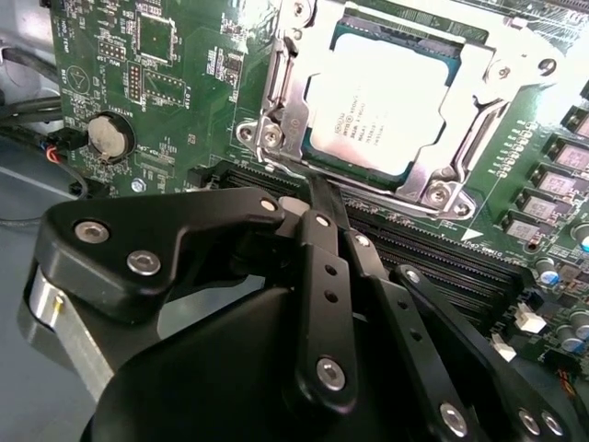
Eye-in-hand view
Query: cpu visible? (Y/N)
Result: Y
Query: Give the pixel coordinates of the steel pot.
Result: Not found
